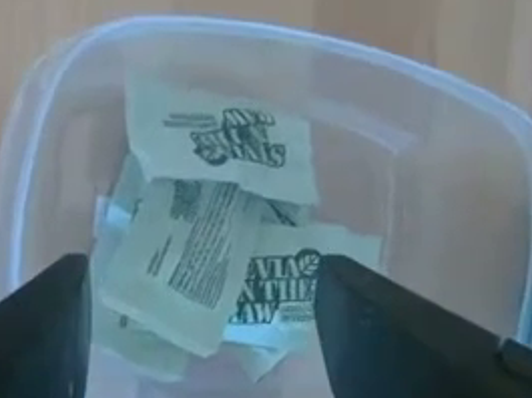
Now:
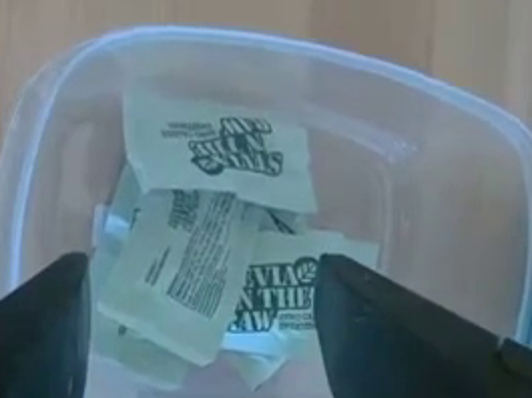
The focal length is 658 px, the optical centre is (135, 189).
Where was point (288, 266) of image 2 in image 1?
[289, 258]
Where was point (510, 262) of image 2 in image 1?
[513, 256]
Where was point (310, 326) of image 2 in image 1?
[310, 318]
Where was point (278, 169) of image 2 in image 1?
[280, 161]
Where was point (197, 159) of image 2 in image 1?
[200, 150]
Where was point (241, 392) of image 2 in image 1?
[242, 385]
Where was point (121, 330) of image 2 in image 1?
[123, 321]
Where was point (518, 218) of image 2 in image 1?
[521, 211]
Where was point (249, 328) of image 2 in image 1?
[251, 320]
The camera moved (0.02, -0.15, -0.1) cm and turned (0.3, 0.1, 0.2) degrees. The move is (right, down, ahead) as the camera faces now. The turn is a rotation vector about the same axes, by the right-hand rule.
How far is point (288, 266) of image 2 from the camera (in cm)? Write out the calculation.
Same point in image 1: (289, 258)
Lens distortion: small
Corrected for the turn = (289, 258) rotated by (-0.3, -0.1, -0.2) degrees = (288, 261)
Disparity in y = 261 - 266 = -5 px, too small to triangulate
Depth ≈ 18.1 cm
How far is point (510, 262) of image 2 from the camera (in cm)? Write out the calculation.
Same point in image 1: (513, 256)
Lens distortion: small
Corrected for the turn = (513, 256) rotated by (-0.3, -0.1, -0.2) degrees = (512, 258)
Disparity in y = 258 - 262 = -4 px, too small to triangulate
Depth ≈ 23.3 cm
